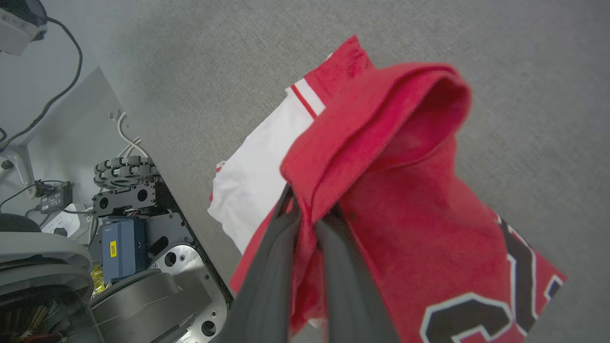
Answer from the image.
Query: Check whether the spot at 278,145 lies at a greater depth than the spot at 201,140. Yes or no?
Result: No.
Query: Figure out whether the spot at 151,254 or the spot at 554,220 is nearer the camera. Use a full sentence.
Result: Of the spot at 554,220 and the spot at 151,254, the camera is closer to the spot at 554,220.
Query: How far away from the viewer does the spot at 521,230 sit? No need to be exact. Use a full sentence.
Result: The camera depth at the spot at 521,230 is 0.15 meters.
